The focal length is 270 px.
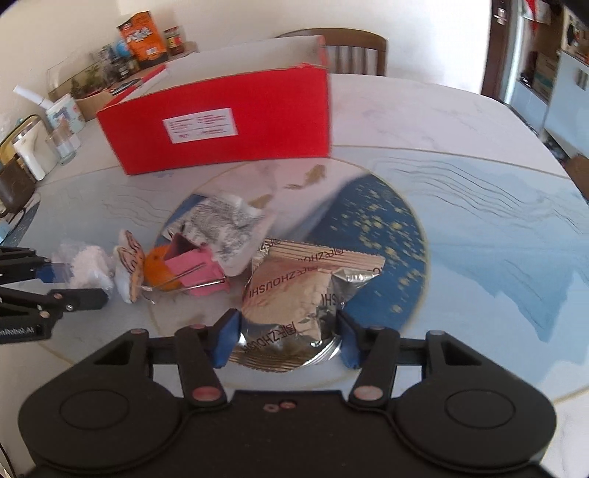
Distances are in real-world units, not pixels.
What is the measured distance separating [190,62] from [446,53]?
1077mm

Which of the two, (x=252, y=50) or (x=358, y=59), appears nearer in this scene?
(x=252, y=50)

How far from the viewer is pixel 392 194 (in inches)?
9.84

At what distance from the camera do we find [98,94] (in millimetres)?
555

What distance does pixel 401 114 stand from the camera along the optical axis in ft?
1.149

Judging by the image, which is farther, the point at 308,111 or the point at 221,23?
the point at 221,23

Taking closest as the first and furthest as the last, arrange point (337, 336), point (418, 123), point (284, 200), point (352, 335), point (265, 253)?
point (352, 335) < point (337, 336) < point (265, 253) < point (284, 200) < point (418, 123)

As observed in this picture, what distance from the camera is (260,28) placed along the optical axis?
861 mm

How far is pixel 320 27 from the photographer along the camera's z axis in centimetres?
83.3

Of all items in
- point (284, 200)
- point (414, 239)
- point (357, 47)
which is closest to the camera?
point (414, 239)

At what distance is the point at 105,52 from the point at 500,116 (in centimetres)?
138.3

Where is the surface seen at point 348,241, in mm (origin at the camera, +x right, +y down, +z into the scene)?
(49, -8, 222)

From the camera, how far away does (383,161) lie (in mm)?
282

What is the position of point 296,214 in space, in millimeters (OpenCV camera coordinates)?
(7, -33, 247)

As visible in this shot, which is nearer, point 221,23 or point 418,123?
point 418,123

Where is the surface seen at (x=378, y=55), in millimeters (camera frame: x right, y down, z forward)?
(339, -740, 797)

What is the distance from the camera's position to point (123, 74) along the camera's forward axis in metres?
0.789

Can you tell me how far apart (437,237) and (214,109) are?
0.248m

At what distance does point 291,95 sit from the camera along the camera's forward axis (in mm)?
232

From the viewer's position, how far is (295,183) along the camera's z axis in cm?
27.4

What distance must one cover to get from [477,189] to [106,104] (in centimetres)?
46.3

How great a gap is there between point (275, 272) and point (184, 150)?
0.229 meters

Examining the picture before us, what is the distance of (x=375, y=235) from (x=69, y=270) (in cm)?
27.1
